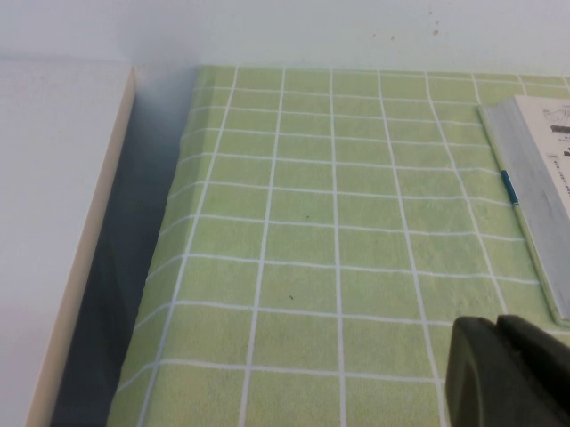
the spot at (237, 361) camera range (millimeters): 289
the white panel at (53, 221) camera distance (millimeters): 378
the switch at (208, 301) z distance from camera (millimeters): not in frame
